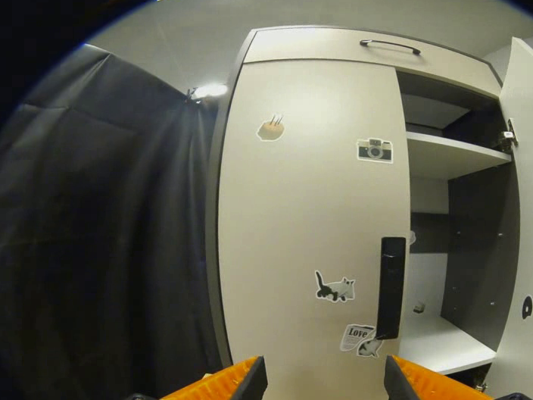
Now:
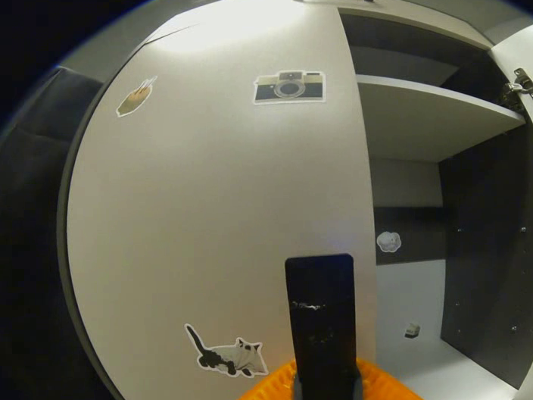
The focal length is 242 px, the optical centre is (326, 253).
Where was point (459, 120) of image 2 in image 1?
[465, 160]
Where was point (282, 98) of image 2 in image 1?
[372, 157]
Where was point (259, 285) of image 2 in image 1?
[356, 252]
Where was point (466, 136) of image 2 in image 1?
[470, 167]
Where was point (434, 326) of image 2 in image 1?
[437, 305]
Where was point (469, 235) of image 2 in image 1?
[465, 237]
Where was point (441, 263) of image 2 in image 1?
[444, 256]
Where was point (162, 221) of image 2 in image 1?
[307, 216]
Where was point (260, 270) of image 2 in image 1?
[358, 244]
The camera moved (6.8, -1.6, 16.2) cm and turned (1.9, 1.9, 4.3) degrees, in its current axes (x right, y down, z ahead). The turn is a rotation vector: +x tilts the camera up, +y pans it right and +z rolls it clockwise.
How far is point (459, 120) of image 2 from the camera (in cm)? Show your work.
Match in image 1: (465, 160)
Lens distortion: too large to triangulate
Estimated depth ~ 23.5 cm
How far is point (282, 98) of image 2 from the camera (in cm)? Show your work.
Match in image 1: (372, 157)
Lens distortion: too large to triangulate
Estimated depth ~ 12.8 cm
